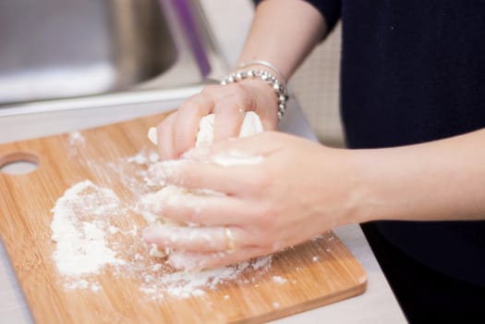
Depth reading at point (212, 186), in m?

~0.76 m.

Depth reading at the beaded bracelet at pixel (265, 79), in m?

~0.93 m.

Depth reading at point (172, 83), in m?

~1.06 m.

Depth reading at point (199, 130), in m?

~0.85 m.

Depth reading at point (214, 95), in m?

~0.88 m.

